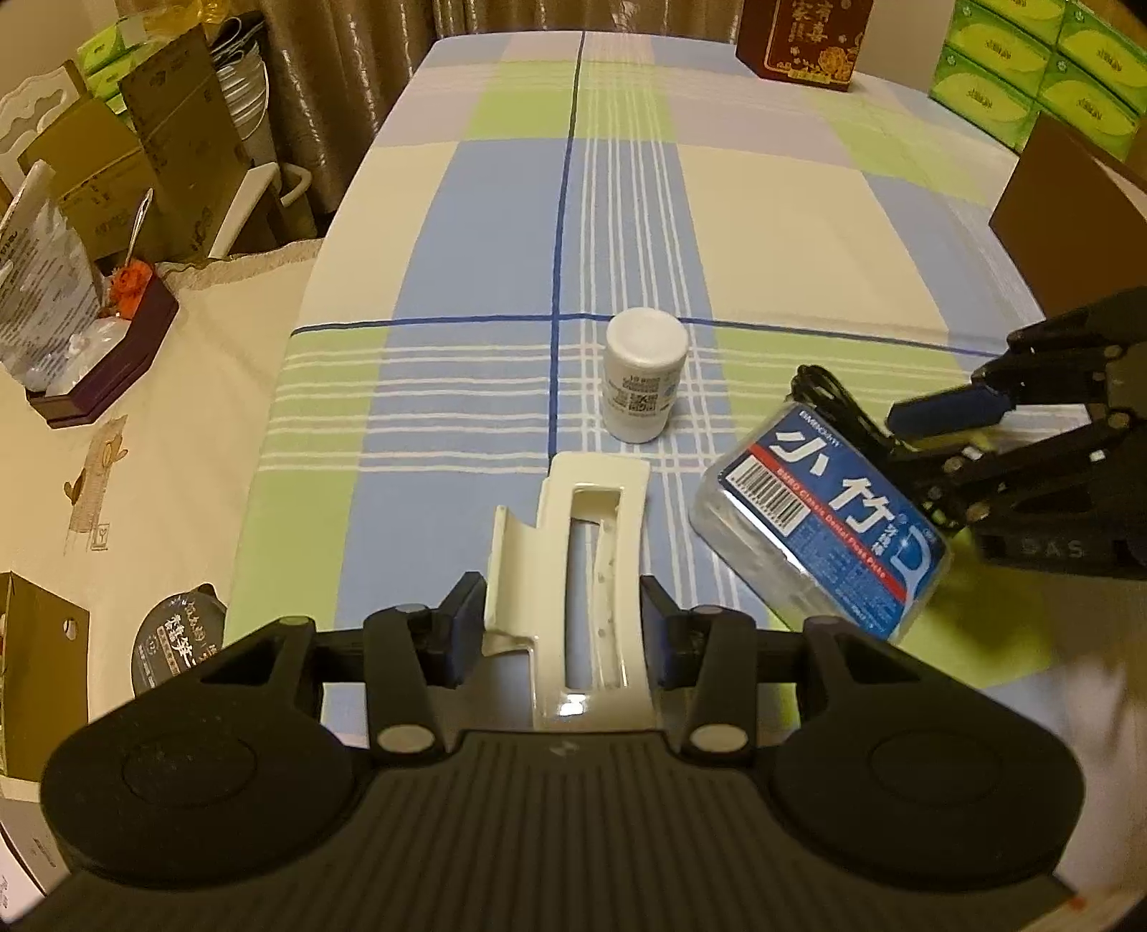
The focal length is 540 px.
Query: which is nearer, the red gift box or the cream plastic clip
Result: The cream plastic clip
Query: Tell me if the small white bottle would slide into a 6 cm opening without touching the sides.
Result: Yes
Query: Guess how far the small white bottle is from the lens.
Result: 16.6 cm
